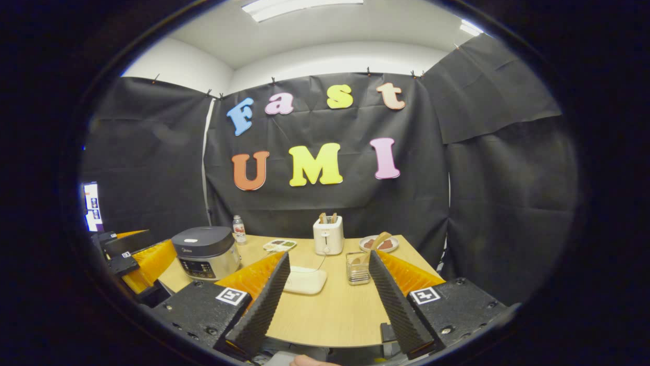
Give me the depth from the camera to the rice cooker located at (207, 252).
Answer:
15.6 inches
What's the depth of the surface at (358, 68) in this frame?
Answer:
47.8 inches
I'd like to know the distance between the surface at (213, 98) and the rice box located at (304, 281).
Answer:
71.3 inches
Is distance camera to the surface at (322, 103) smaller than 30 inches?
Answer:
no
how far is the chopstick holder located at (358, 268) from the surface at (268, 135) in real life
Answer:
44.9 inches
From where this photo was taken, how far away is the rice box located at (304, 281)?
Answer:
18.9 inches
